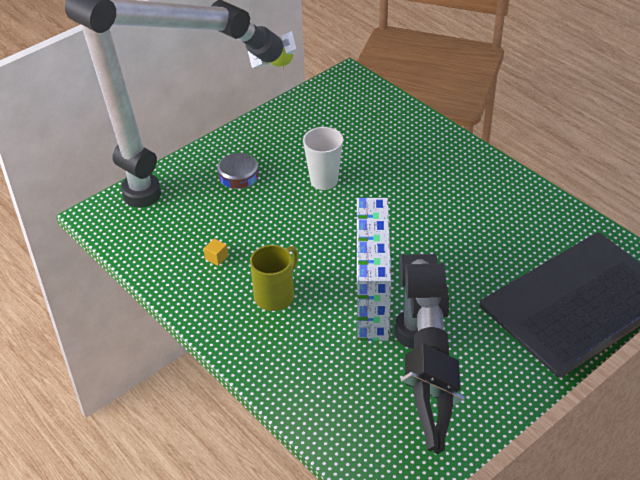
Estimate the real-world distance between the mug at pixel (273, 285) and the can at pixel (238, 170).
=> 0.37 m
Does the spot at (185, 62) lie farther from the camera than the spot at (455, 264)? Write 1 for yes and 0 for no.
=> 1
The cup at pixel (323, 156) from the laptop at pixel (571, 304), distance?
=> 0.57 m
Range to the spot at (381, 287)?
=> 1.72 m
